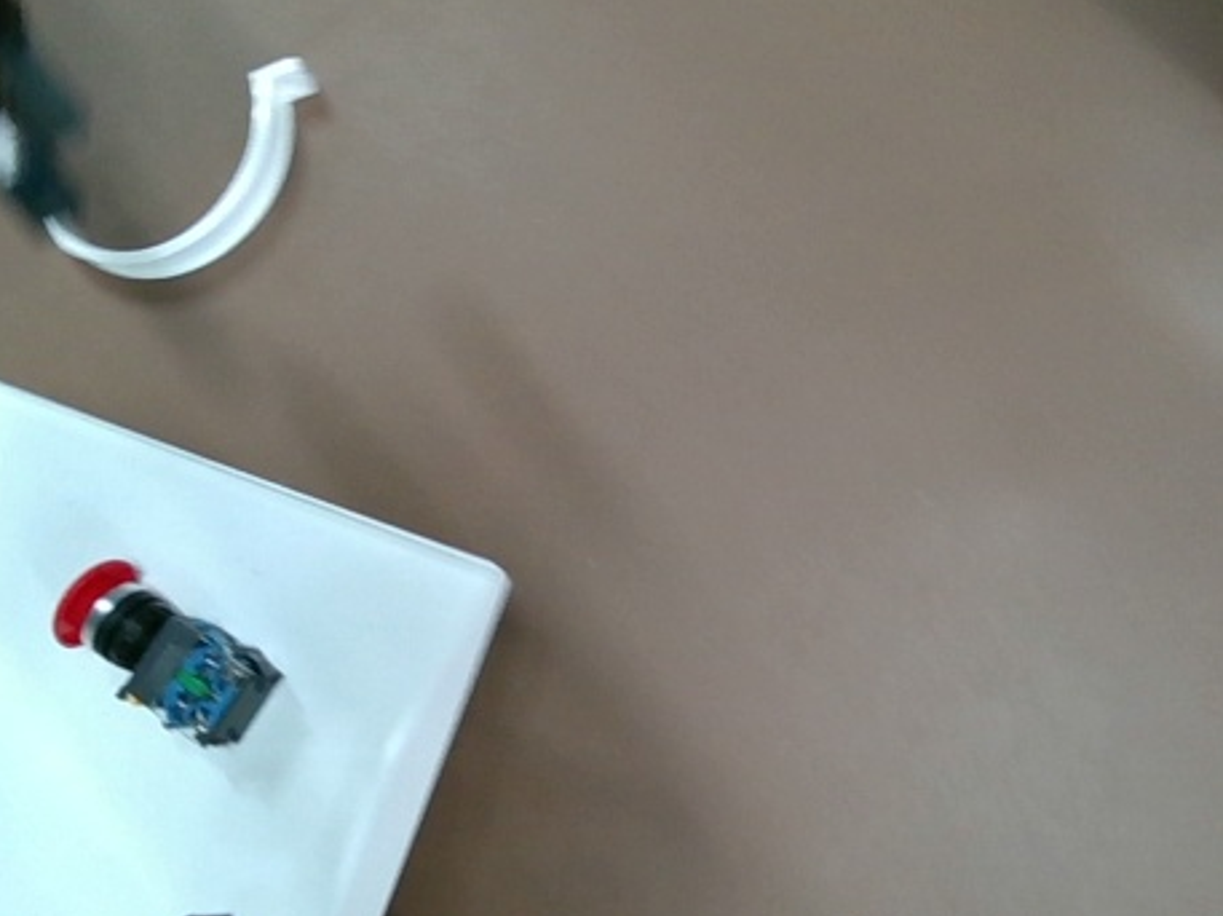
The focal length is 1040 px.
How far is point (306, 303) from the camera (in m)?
0.564
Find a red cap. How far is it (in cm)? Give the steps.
Pixel: (111, 574)
Edge pixels: (57, 635), (122, 561)
Size in the image = √((122 - 57)² + (635 - 561)²) = 98 px
Physical size ≈ 3.5 cm
Depth = focal length × physical size / size in the image = 1040 × 3.5 / 98 = 37.1 cm
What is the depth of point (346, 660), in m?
0.389
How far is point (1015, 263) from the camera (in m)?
0.503
